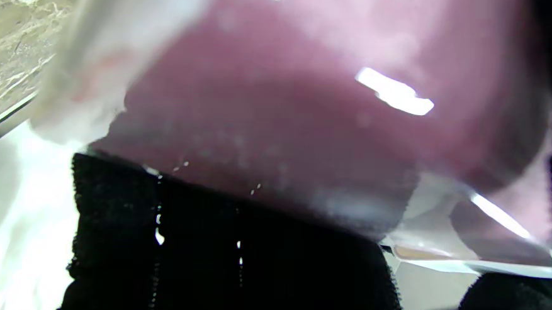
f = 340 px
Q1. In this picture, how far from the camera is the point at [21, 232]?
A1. About 18.8 in.

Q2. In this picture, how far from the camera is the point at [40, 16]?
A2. About 11.7 in.

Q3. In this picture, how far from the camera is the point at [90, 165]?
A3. About 3.8 in.

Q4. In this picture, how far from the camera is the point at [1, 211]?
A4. About 18.5 in.

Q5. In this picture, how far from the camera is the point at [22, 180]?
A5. About 19.3 in.

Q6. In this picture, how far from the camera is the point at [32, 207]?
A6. About 19.3 in.

